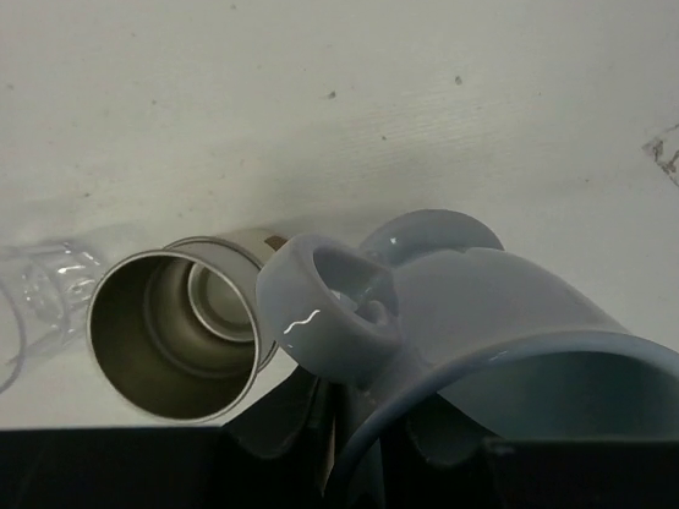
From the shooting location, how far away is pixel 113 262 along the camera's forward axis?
335 millimetres

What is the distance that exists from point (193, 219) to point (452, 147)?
6.75 inches

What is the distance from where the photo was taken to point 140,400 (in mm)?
214

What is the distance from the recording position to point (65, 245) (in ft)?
1.110

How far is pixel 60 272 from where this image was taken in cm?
34.3

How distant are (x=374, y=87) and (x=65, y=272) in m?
0.247

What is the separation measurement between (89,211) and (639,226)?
0.353 metres

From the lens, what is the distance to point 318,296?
10.3 cm

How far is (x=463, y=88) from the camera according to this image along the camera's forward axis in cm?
28.1

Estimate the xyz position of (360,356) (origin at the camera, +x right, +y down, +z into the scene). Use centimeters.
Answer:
(0.5, 2.2, 10.2)

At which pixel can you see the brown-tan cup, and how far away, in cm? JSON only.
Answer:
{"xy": [180, 330], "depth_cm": 26.1}

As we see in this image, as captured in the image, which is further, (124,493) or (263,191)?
(263,191)

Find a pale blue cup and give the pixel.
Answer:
(509, 318)

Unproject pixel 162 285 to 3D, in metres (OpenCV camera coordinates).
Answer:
(-0.092, 0.016, 0.253)

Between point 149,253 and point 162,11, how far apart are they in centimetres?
17.8

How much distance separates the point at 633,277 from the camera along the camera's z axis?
0.287 metres

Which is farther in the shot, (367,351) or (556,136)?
(556,136)

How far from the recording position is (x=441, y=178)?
11.51 inches
